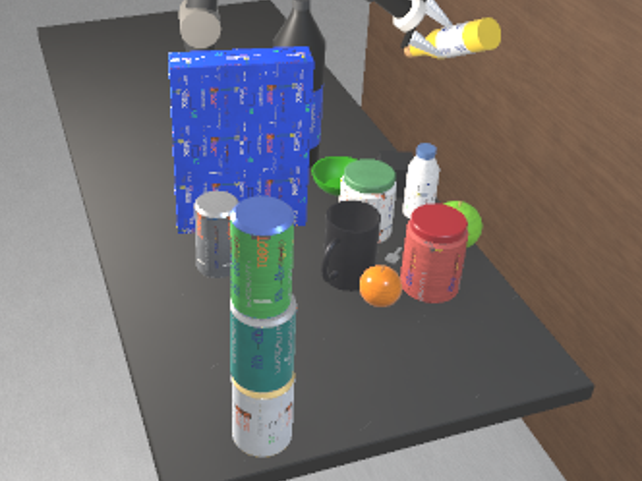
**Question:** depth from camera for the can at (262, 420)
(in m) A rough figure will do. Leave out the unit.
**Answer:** 1.1

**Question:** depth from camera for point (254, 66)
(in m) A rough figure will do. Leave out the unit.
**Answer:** 1.3

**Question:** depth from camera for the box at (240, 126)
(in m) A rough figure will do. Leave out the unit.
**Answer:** 1.3

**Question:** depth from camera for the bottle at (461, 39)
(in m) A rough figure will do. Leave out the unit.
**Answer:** 1.7

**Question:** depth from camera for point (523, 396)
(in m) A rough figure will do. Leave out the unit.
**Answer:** 1.2

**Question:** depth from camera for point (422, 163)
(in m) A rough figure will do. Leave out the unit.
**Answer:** 1.4

